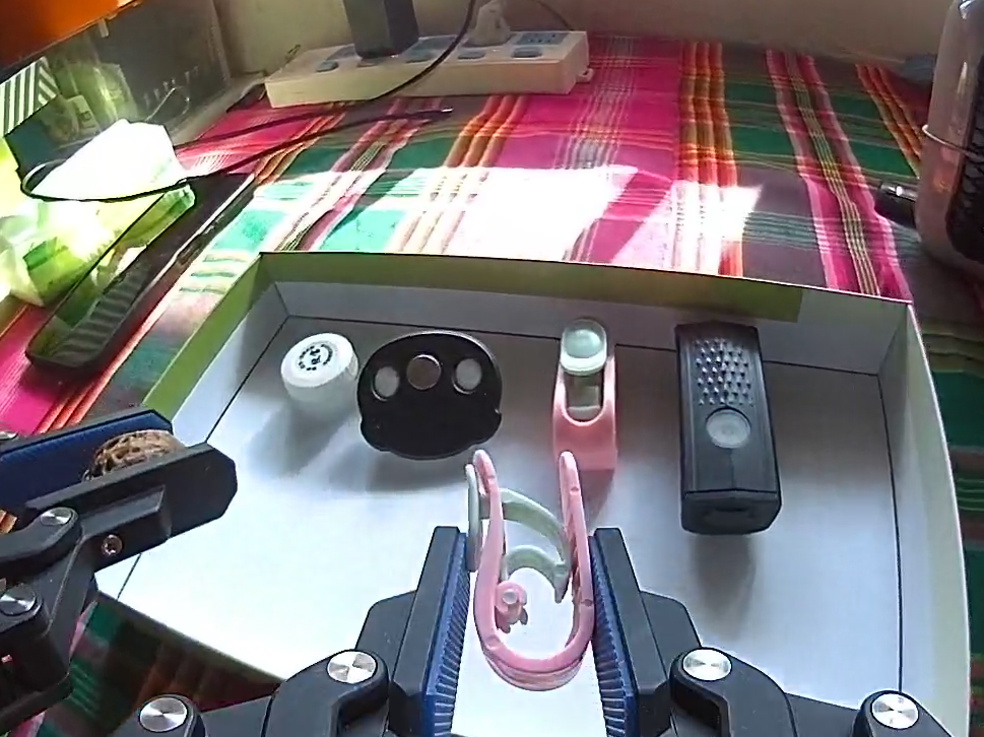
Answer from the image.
Please tell me the depth of the black remote as seen from the camera. Roughly is fine.
Answer: 17 cm.
The black disc width? Roughly is fine.
Answer: 5 cm.
The power strip or the pink clip, which one's closer?
Answer: The pink clip.
Depth to the white round cap, please. Roughly is fine.
Answer: 21 cm.
